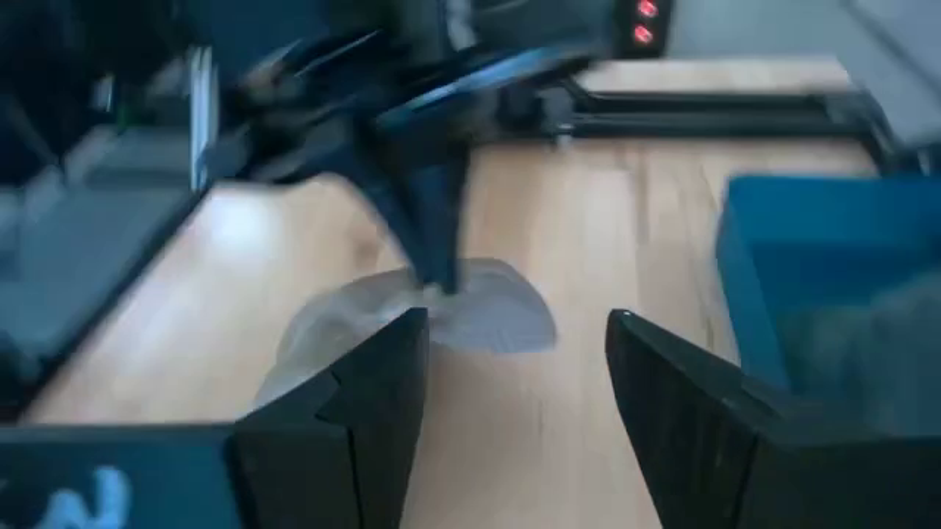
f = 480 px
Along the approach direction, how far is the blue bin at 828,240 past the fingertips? Approximately 0.291 metres
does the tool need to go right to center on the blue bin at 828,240 Yes
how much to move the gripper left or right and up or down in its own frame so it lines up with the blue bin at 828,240 Right by 0.296 metres and down by 0.067 metres
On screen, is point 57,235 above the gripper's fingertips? Yes
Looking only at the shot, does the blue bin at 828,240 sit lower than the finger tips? No
